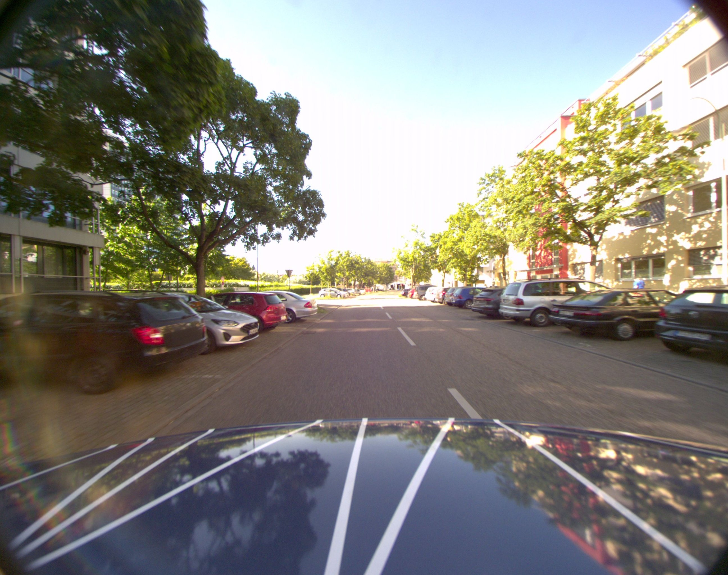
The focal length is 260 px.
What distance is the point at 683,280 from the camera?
1413cm

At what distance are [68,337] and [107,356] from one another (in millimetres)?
696

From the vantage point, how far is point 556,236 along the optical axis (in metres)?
18.3

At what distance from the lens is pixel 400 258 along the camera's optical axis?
142ft

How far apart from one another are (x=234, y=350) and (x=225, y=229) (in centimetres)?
1030

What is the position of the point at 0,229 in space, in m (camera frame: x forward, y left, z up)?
(12.15, 17.34, 2.87)

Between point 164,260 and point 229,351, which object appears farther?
point 164,260

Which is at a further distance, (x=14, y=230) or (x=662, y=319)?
(x=14, y=230)

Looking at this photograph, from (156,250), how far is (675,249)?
117 feet

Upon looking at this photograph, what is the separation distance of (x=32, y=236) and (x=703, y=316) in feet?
83.2

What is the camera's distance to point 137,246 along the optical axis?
823 inches

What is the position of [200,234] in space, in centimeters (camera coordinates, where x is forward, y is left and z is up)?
(1407, 910, 307)

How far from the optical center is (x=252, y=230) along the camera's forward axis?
17319 mm

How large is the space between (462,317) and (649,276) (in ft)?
42.8

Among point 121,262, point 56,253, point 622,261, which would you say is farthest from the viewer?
point 121,262

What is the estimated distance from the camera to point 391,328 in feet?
33.6

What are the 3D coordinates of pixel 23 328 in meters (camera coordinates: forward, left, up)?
(3.75, 5.01, -0.55)

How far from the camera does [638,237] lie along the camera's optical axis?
1644 centimetres

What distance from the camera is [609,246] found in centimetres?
1839

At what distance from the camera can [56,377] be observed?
145 inches

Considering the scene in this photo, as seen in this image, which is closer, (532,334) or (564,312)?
(564,312)

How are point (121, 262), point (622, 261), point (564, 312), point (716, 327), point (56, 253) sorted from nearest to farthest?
point (716, 327), point (564, 312), point (56, 253), point (622, 261), point (121, 262)

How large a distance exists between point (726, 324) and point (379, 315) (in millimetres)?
11705
